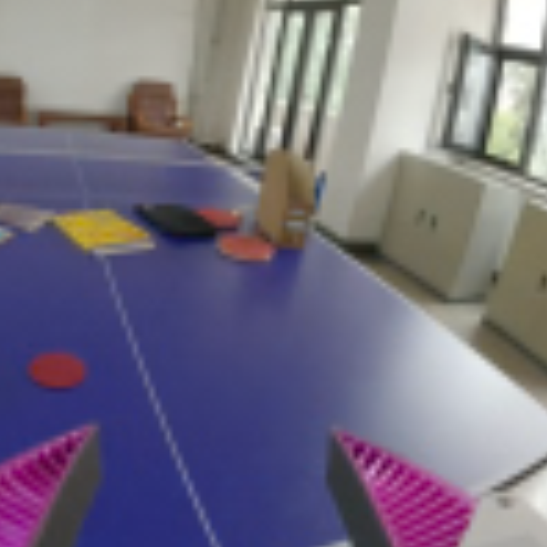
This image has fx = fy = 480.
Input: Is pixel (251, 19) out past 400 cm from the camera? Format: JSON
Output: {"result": true}
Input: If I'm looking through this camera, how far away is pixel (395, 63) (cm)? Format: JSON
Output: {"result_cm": 341.3}
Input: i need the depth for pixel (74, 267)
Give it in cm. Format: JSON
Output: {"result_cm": 102.6}
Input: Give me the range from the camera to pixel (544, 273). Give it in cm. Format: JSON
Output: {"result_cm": 280.0}
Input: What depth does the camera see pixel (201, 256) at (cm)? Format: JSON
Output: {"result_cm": 124.3}
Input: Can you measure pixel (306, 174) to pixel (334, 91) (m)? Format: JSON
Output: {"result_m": 3.907}
